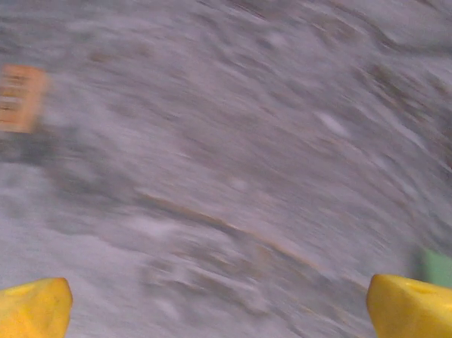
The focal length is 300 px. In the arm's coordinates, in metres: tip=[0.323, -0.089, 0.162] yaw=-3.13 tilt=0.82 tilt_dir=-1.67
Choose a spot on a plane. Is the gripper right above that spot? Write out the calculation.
Plane: pixel (438, 266)
Going straight down, the gripper lands at: (195, 294)
Error right in the image ≈ 0.208 m
Error up in the image ≈ 0.022 m
Image right, in the arm's axes = (cos(yaw), sin(yaw)) = (cos(-3.13), sin(-3.13)) = (-1.000, -0.012)
Image up, in the arm's axes = (-sin(yaw), cos(yaw)) = (0.012, -1.000)
Move = error right × image right + error up × image up = 0.208 × (-1.000, -0.012) + 0.022 × (0.012, -1.000) = (-0.208, -0.024) m
New position = tip + move = (0.323, -0.089) + (-0.208, -0.024) = (0.115, -0.113) m
Length of the move = √((-0.208)² + (-0.024)²) = 0.209 m
Lined up (within 0.02 m)? 0.209 ≥ 0.02, so no
